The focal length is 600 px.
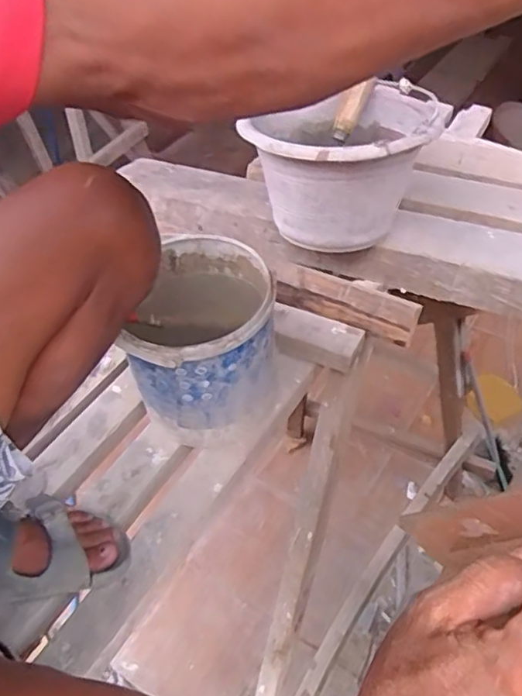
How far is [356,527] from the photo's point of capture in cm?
192.0

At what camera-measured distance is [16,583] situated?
58.7 centimetres

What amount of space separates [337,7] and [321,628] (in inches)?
70.62

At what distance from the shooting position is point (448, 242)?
80.6cm

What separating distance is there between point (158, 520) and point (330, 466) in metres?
0.298

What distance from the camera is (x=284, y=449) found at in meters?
2.158

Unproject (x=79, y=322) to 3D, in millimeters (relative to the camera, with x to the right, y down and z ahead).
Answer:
(-149, -20, 495)

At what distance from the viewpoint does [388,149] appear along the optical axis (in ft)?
2.167

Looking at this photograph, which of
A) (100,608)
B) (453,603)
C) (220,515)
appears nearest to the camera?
(453,603)

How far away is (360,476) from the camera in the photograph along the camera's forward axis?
2029mm

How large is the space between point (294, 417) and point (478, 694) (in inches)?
72.93

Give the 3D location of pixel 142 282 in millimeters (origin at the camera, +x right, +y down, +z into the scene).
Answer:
(-101, -56, 519)

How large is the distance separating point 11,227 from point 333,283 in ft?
1.432

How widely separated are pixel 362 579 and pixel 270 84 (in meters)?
1.360

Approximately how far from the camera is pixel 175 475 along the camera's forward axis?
0.707m

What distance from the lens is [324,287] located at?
2.592 ft

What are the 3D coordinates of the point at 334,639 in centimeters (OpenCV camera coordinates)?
(17.1, 67.3, 136.3)

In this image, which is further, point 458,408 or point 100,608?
point 458,408

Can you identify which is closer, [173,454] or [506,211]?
[173,454]

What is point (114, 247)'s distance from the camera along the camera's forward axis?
0.468m

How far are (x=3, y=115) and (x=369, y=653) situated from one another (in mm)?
1727

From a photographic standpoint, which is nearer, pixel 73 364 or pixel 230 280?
pixel 73 364

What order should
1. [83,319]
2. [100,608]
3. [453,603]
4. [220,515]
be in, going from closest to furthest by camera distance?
[453,603], [83,319], [100,608], [220,515]
